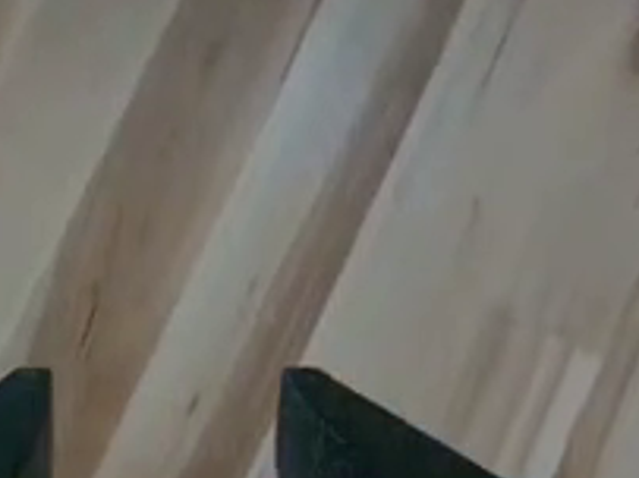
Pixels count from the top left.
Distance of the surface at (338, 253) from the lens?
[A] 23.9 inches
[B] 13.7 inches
B
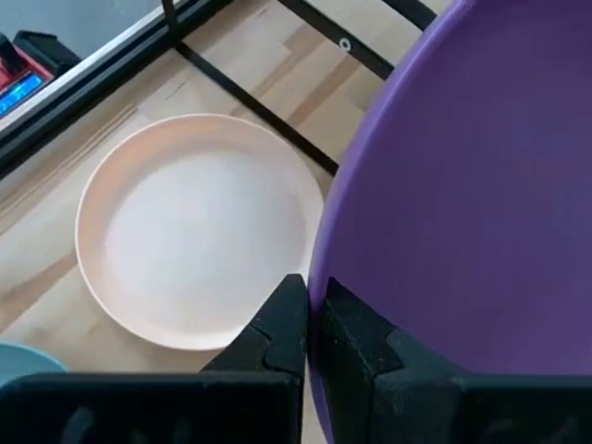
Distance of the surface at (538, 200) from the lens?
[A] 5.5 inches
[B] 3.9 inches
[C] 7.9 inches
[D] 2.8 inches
A
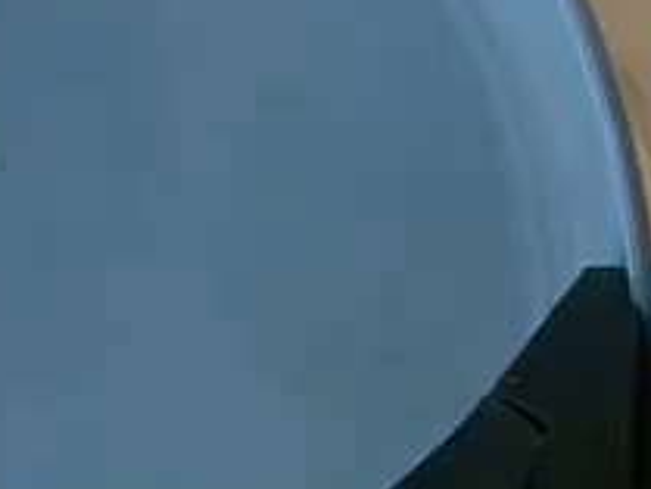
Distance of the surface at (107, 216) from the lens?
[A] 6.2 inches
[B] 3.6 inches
A
